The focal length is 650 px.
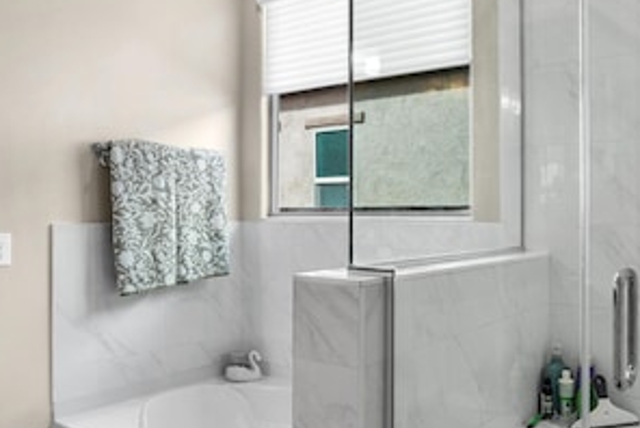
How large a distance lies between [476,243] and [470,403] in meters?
0.39

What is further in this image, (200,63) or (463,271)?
(200,63)

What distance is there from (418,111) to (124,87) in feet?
5.29

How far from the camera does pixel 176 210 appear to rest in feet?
9.27

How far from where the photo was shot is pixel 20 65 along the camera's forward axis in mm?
2457

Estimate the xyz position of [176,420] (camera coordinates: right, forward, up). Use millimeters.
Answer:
(-603, 2740, -874)

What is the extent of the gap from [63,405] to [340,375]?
1.62 metres

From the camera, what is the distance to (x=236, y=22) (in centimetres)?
331

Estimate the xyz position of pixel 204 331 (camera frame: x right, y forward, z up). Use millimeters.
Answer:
(-539, 3049, -555)

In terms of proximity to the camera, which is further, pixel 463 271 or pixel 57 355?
pixel 57 355

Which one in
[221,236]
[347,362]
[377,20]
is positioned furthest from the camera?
[221,236]

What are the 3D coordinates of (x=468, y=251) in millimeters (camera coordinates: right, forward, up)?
(368, 1585, -94)

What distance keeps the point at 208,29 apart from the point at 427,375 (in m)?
2.27

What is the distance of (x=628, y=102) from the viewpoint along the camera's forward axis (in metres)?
1.47

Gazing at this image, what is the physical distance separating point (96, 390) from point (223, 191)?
1.03m

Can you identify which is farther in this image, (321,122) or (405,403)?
(321,122)

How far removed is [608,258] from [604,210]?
0.11 metres

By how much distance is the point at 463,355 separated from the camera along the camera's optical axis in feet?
4.94

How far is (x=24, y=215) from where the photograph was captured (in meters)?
2.45

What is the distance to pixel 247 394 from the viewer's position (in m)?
2.92

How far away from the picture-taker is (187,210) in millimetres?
2866

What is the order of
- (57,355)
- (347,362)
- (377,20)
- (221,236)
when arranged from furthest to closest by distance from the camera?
(221,236), (57,355), (377,20), (347,362)

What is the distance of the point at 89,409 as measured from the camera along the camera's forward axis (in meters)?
2.61
